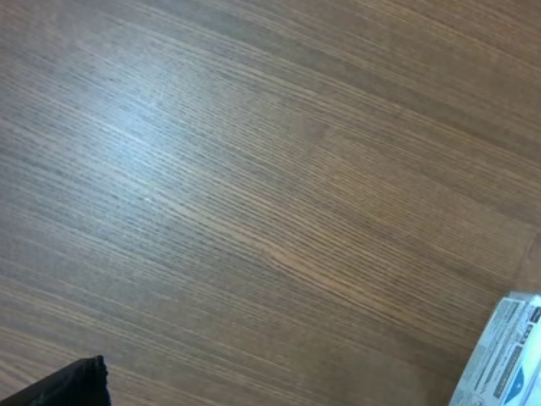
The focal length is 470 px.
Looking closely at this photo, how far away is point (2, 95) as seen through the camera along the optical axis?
32.4 centimetres

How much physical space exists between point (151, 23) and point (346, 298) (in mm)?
223

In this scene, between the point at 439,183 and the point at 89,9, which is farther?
the point at 89,9

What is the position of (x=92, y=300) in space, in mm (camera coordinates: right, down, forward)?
(-109, 61, 308)

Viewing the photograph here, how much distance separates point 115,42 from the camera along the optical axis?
32.6 centimetres

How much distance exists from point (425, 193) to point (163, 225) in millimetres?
173

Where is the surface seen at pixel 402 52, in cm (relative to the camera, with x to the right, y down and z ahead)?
(9.2, -10.5, 31.8)

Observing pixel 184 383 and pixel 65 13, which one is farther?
pixel 65 13

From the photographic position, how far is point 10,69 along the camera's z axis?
1.070 ft

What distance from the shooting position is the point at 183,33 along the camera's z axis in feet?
1.067

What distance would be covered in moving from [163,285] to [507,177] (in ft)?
0.792

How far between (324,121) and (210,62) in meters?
0.085

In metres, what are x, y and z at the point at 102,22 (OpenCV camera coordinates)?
(-0.108, -0.119, 0.328)

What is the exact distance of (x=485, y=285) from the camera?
29.8 centimetres

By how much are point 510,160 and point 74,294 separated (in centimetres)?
30.1

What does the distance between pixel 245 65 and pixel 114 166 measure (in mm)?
107

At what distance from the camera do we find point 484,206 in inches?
11.98

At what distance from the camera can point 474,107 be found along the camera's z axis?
12.29 inches

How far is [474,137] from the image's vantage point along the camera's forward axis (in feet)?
1.017

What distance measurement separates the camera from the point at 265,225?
0.309 m
